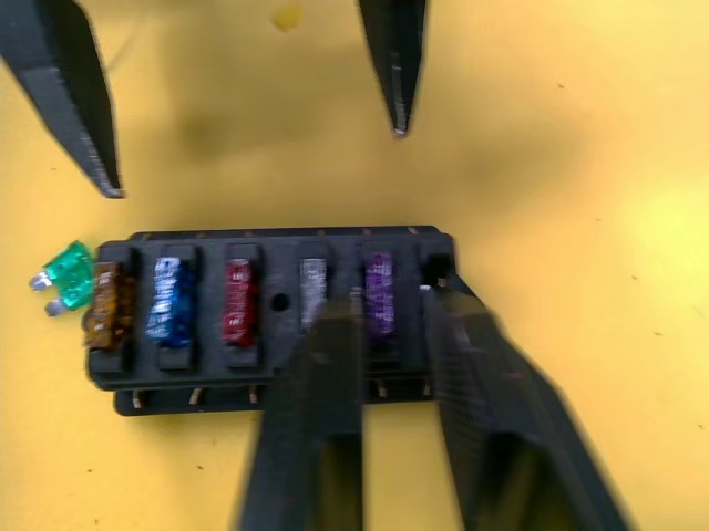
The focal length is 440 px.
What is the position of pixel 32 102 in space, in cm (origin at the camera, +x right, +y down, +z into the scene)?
(-6.8, -3.4, 9.0)

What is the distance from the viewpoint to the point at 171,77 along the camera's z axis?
0.485 feet

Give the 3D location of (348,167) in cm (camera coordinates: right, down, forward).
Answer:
(-0.2, -3.0, 13.9)

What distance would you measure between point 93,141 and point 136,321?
0.042 metres

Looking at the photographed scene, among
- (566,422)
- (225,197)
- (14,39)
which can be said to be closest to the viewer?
(566,422)

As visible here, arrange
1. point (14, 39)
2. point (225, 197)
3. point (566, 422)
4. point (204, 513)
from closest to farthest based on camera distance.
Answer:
point (566, 422) → point (14, 39) → point (204, 513) → point (225, 197)

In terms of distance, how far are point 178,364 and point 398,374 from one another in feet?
0.164

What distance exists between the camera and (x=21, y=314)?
0.403 feet

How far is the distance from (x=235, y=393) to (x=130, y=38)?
13.1 centimetres

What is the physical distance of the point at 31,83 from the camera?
0.291 feet

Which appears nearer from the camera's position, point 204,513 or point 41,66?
point 41,66

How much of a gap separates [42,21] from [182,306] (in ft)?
0.213

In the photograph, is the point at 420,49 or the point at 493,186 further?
the point at 493,186

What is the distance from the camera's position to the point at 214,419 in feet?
0.387

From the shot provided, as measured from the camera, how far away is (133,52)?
15.0 cm

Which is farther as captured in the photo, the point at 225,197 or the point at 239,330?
the point at 225,197

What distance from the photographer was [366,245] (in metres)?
0.107

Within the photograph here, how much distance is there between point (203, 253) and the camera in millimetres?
106

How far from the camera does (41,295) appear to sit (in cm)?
12.5

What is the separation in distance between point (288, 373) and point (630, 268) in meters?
0.117

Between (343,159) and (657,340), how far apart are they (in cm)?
11.0

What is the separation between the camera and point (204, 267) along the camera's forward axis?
10.5 cm

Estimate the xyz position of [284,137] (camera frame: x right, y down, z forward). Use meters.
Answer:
(-0.023, -0.041, 0.142)
